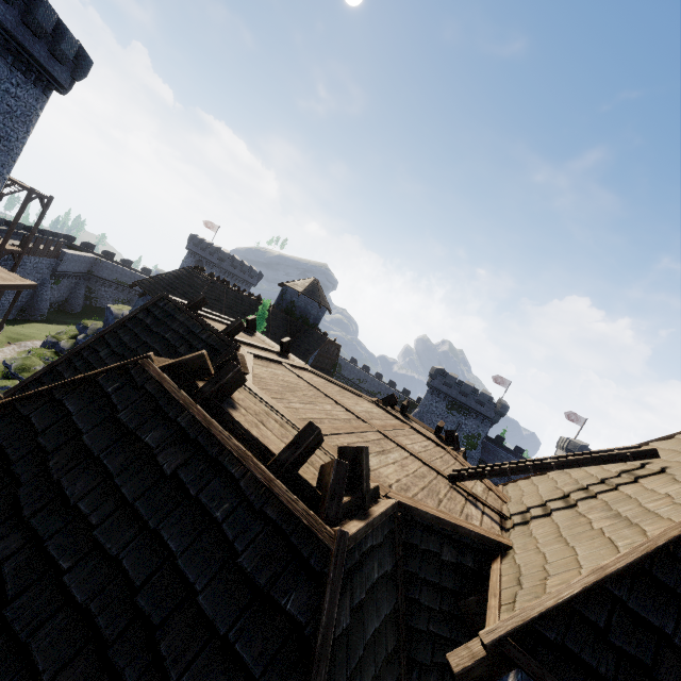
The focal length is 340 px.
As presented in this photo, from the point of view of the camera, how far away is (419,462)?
6.38m

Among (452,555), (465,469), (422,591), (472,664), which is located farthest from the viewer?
(465,469)

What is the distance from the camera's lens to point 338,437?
17.0ft

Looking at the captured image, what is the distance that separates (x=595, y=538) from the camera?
12.0 feet

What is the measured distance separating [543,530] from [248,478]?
4.05 meters

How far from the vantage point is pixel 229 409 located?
3912 mm

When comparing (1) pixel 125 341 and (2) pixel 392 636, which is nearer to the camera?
(2) pixel 392 636

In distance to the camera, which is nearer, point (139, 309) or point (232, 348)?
point (232, 348)

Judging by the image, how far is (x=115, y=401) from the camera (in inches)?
139

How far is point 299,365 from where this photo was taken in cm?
915

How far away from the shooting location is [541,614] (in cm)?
272

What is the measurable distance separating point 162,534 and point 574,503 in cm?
554

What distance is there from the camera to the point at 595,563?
3137 mm

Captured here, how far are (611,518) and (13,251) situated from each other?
44.9 meters

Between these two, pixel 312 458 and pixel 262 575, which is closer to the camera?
pixel 262 575

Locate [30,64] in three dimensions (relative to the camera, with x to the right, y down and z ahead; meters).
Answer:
(-19.03, -16.94, 20.89)

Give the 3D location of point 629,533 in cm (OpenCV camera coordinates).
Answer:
(287, 192, 338)

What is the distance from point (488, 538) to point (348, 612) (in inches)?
101

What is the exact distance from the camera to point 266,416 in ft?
14.1

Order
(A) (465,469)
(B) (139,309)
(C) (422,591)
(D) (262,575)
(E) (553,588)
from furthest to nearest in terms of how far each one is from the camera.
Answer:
(B) (139,309)
(A) (465,469)
(C) (422,591)
(E) (553,588)
(D) (262,575)

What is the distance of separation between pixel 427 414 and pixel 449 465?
46.2 m

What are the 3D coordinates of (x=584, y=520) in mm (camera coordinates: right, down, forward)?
(3065, 2264, 4273)

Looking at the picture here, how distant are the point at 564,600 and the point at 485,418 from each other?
49.6 metres
